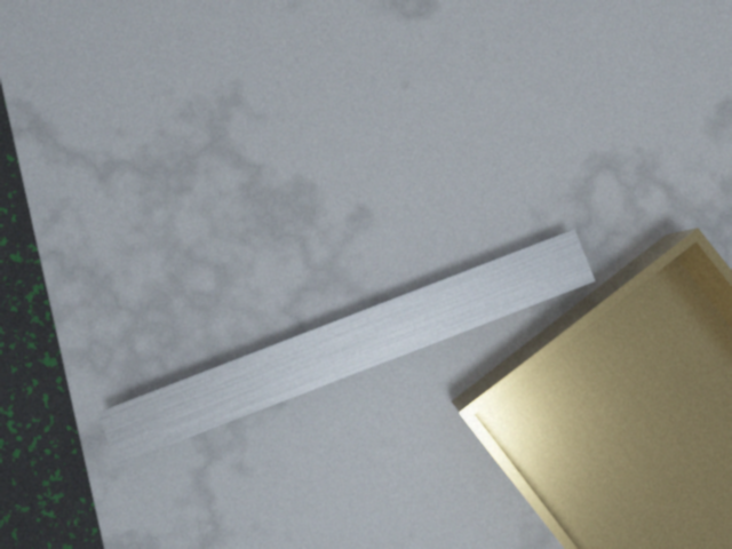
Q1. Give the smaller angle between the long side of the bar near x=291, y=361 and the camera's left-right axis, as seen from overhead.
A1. 21°

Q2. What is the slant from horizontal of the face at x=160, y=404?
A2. 0°

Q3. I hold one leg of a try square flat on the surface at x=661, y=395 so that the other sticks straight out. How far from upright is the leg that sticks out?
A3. 0°

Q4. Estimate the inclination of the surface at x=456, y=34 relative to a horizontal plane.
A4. 0°

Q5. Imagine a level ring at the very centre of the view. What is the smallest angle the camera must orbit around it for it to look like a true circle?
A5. 2°

